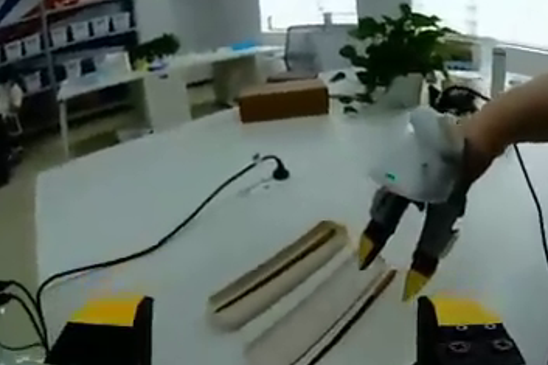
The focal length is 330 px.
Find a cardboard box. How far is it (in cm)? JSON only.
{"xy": [278, 100], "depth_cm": 107.7}
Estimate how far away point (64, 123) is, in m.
2.61
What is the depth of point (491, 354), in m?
0.07
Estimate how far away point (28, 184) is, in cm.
244.0
